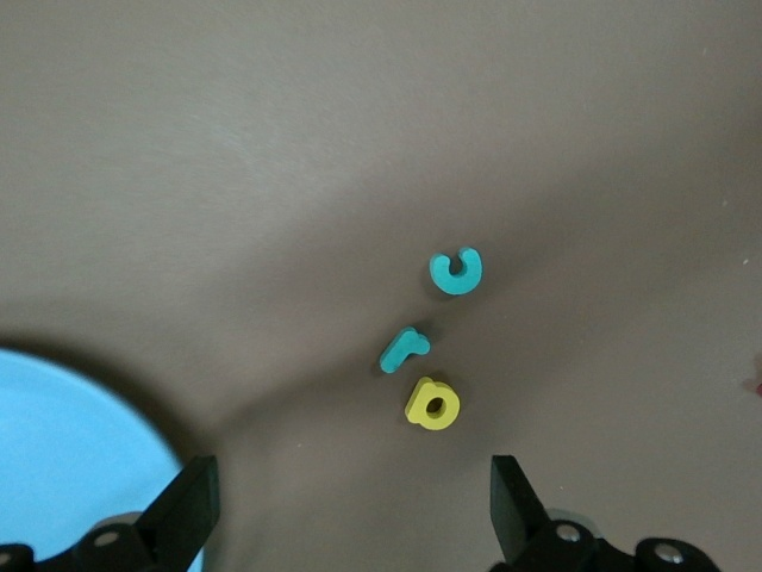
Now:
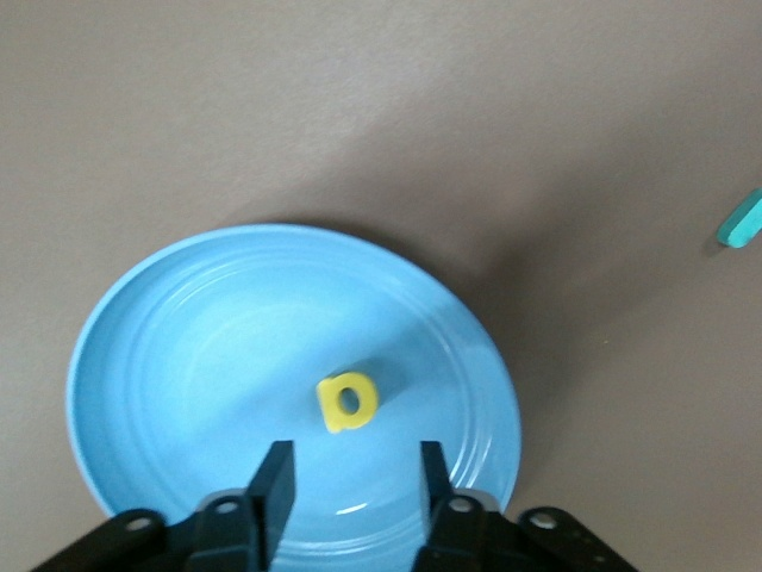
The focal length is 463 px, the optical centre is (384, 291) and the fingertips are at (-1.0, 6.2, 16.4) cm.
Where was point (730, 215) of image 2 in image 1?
[387, 346]
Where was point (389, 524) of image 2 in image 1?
out of view
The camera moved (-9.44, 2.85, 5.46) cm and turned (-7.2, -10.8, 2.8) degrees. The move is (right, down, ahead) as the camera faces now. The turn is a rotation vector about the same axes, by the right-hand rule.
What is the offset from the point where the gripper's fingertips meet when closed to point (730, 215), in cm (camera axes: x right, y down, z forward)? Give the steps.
Same point in image 1: (387, 346)
Lens distortion: small
With the camera's turn undone = (387, 346) rotated by (7.2, 10.8, -2.8) degrees = (476, 286)
Shift in x = 476 − 730 = -254 px
Pixels from centre = 476 − 384 = 92 px
Depth = (focal length × move right − pixels from centre × move ahead) / shift = (463 × (-9.44) − 92 × 5.46) / (-254) = (-4370.72 − 502.32) / (-254) = -4873.04 / (-254) = 19.2 cm
Right of the camera ≈ 14.5 cm
Down from the camera ≈ -3.2 cm
From the fingertips = (right, down, depth) − fingertips = (14.5, -3.2, 19.2) − (-1.0, 6.2, 16.4) = (15.5, -9.4, 2.8) cm
Between the fingers? no
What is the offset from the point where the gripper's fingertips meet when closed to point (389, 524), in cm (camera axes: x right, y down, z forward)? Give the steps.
Same point in image 1: out of view, so can't triangulate
Estimated depth ≈ 22.9 cm
Right of the camera = (x − centre x) × depth / focal length = (389 − 384) × 22.9 / 463 = 0.2 cm
Down from the camera = (y − centre y) × depth / focal length = (524 − 291) × 22.9 / 463 = 11.5 cm
From the fingertips = (right, down, depth) − fingertips = (0.2, 11.5, 22.9) − (-1.0, 6.2, 16.4) = (1.2, 5.3, 6.5) cm
Between the fingers? no
